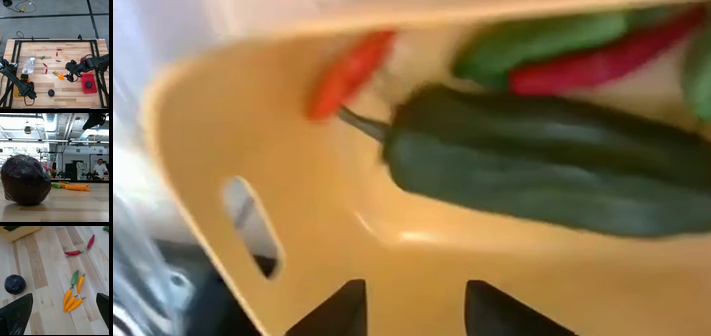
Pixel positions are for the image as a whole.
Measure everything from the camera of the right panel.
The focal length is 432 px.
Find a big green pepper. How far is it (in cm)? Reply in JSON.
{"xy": [572, 163], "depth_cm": 13.8}
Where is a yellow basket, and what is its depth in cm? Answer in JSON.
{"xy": [291, 236], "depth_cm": 18.3}
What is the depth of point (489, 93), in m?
0.148
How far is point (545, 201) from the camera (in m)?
0.146
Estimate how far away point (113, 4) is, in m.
0.181
